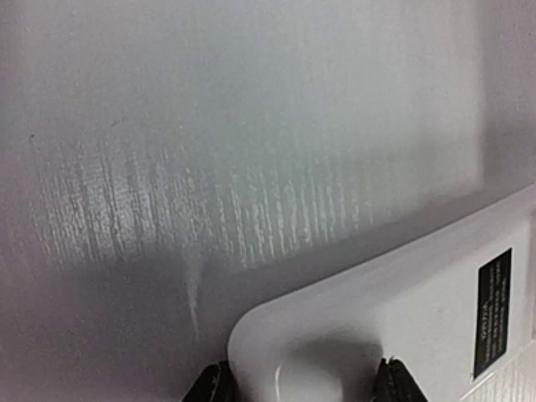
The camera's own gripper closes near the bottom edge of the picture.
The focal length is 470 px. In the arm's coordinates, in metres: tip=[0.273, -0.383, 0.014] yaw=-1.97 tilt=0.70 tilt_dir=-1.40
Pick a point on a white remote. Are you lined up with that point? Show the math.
White remote: at (426, 304)
Spot straight below the gripper: (302, 387)
Offset right in the image ≈ 0.029 m
Offset up in the image ≈ 0.016 m
Image right, in the arm's axes = (cos(yaw), sin(yaw)) = (cos(-1.97), sin(-1.97)) = (-0.389, -0.921)
Image up, in the arm's axes = (-sin(yaw), cos(yaw)) = (0.921, -0.389)
Move = offset right · image right + offset up · image up = 0.029 · (-0.389, -0.921) + 0.016 · (0.921, -0.389) = (0.003, -0.033) m
New position = tip + move = (0.273, -0.383) + (0.003, -0.033) = (0.276, -0.416) m
Length of the move = √(0.003² + (-0.033)²) = 0.033 m
Lined up (within 0.02 m)? 0.033 ≥ 0.02, so no
